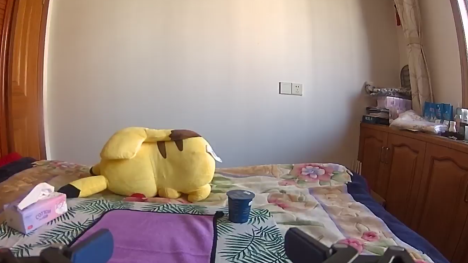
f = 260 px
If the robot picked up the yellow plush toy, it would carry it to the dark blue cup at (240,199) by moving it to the right in the frame.
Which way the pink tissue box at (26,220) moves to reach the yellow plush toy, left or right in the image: right.
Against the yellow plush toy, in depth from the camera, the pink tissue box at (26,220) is closer.
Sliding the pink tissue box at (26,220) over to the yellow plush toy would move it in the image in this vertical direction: up.
